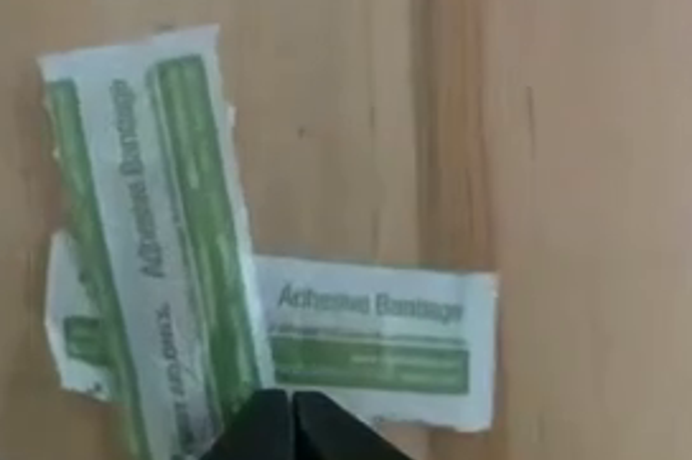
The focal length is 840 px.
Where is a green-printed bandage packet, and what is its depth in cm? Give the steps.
Pixel: (136, 95)
Edge pixels: (91, 278), (249, 252)
Span in pixels = sqrt((249 - 91)**2 + (278 - 252)**2) = 160 px
Real span ~ 2.1 cm
Distance from the camera = focal length * real span / span in pixels = 840 * 2.1 / 160 = 11.0 cm
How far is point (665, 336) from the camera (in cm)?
11.7
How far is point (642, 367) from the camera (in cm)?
11.7
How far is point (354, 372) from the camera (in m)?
0.112
